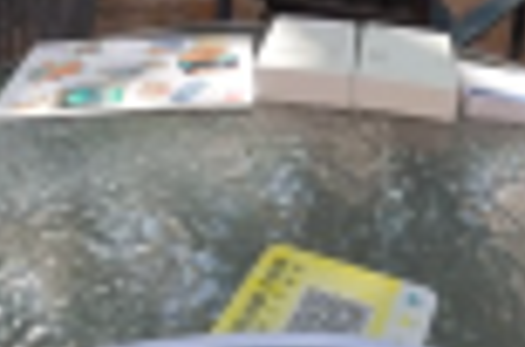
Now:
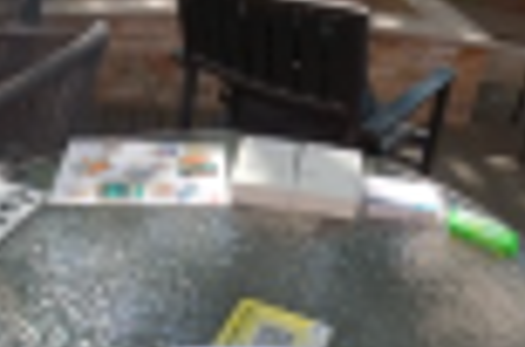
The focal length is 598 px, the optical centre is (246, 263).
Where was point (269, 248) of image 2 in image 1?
[319, 163]
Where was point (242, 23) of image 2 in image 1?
out of view
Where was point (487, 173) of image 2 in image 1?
out of view
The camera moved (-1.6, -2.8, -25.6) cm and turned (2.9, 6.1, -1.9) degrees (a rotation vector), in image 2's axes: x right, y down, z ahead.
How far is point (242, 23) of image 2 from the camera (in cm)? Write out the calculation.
In image 1: out of view, so can't triangulate
Depth ≈ 117.2 cm
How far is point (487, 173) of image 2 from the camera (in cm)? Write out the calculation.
In image 1: out of view, so can't triangulate
Depth ≈ 234.3 cm
